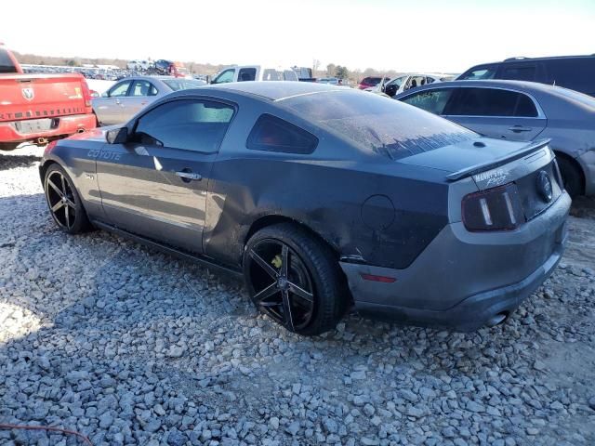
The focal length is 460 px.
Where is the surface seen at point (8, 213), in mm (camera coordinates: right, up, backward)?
(-3266, 110, -5242)

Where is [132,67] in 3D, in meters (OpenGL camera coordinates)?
(-16.37, 15.45, -45.97)

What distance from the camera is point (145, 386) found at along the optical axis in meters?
2.50

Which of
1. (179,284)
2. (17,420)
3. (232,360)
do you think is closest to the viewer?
(17,420)

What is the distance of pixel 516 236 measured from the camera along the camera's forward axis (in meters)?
2.31

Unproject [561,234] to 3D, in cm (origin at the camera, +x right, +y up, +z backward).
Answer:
(157, -7, -277)

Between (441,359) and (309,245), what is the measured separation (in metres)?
1.03

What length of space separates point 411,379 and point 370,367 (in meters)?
0.24

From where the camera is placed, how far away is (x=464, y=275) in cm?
226

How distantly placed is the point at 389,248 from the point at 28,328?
2.40 metres

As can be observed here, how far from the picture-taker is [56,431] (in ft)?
7.22

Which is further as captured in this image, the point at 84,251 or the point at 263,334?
the point at 84,251

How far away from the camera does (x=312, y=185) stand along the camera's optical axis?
260 cm

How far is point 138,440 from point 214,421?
0.36m

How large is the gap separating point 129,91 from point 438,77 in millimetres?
11342

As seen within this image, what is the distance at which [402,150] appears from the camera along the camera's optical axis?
2.59 m

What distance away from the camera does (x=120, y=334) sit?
2.98 meters

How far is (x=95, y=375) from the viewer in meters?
2.58

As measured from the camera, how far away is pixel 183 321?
3111 millimetres

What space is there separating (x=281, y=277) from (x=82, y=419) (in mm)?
1272

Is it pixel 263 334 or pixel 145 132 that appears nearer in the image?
pixel 263 334

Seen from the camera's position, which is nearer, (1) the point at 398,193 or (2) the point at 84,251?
(1) the point at 398,193

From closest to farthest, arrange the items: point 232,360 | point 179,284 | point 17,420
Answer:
point 17,420
point 232,360
point 179,284
